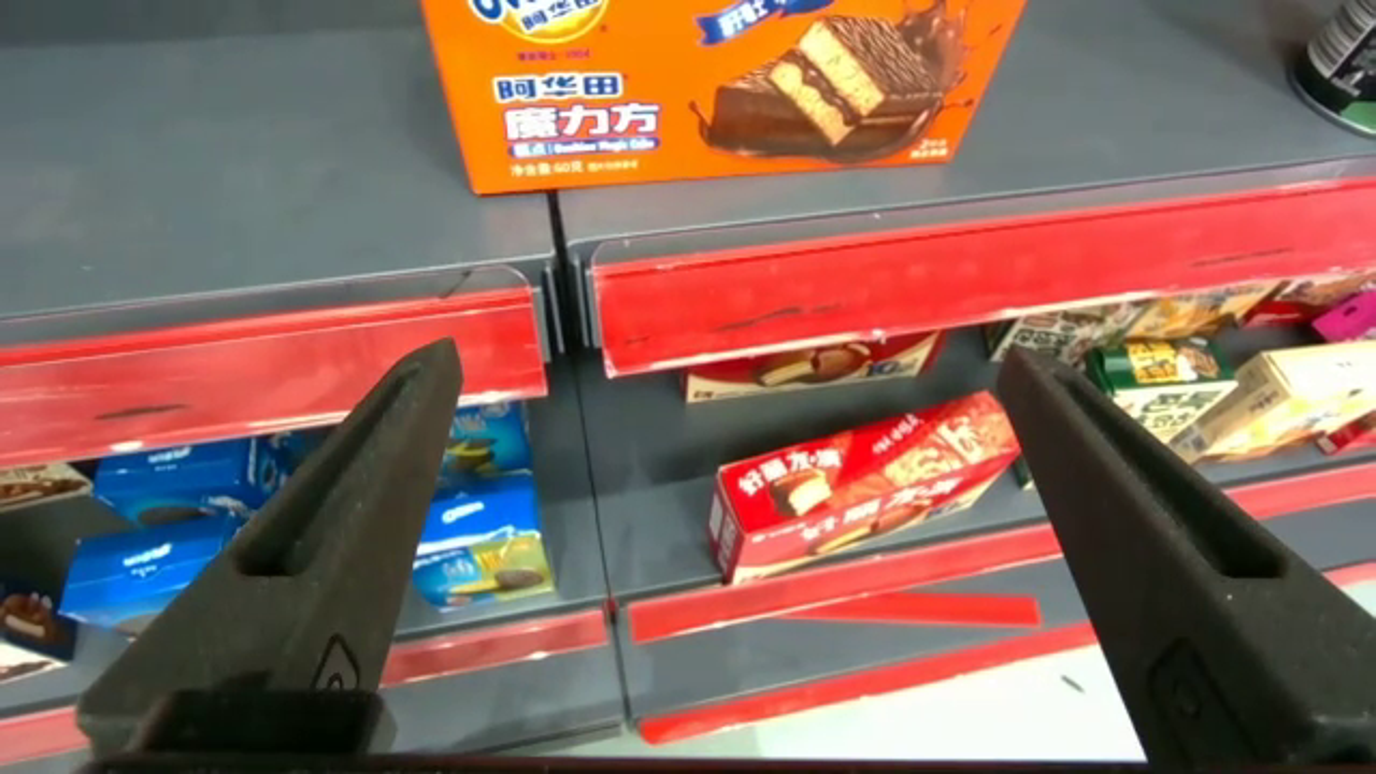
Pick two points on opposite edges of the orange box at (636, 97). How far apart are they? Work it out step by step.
Real span ≈ 18.5 cm
Edges: (446, 97), (981, 97)
Span in pixels = 981 - 446 = 535 px
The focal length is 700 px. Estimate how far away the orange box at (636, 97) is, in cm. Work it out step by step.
Distance from the camera = focal length × real span / span in pixels = 700 × 18.5 / 535 = 24.2 cm
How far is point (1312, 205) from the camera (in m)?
0.291
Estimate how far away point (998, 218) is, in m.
0.268
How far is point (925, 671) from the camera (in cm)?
94.8
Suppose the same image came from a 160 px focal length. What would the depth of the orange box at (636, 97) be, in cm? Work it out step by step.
Distance from the camera = focal length × real span / span in pixels = 160 × 18.5 / 535 = 5.5 cm
